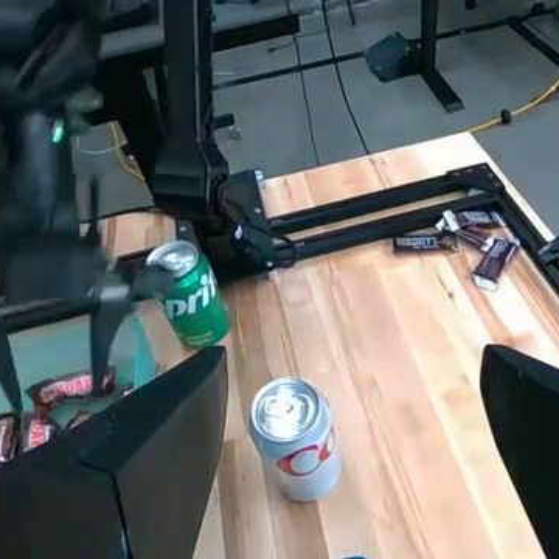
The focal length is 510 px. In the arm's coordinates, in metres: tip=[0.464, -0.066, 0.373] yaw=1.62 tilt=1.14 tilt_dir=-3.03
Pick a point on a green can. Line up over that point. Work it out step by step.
Green can: at (185, 294)
Spot straight below the gripper: below the image
Gap right in the image: about -0.178 m
Gap up in the image: about 0.284 m
Image right, in the arm's axes = (cos(yaw), sin(yaw)) = (cos(1.62), sin(1.62)) = (-0.049, 0.999)
Image up, in the arm's axes = (-sin(yaw), cos(yaw)) = (-0.999, -0.049)
Move = gap right * image right + gap up * image up = -0.178 * (-0.049, 0.999) + 0.284 * (-0.999, -0.049) = (-0.275, -0.192) m
Goal = tip + move = (0.464, -0.066) + (-0.275, -0.192) = (0.189, -0.258) m
Distance to move = sqrt((-0.275)^2 + (-0.192)^2) = 0.335 m
Already lined up (within 0.02 m)? 0.335 >= 0.02, so no
